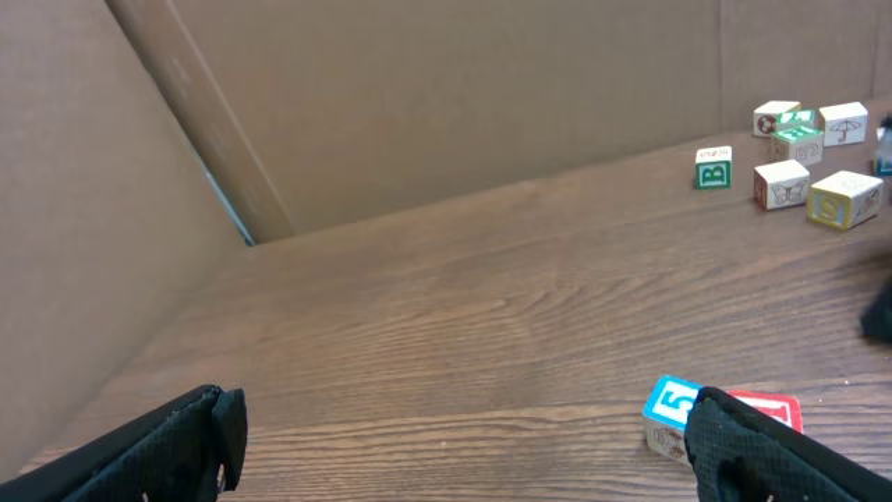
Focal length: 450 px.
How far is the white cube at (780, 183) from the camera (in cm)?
39.1
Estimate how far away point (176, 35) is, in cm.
64.7
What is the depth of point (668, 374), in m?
0.285
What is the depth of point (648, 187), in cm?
49.1
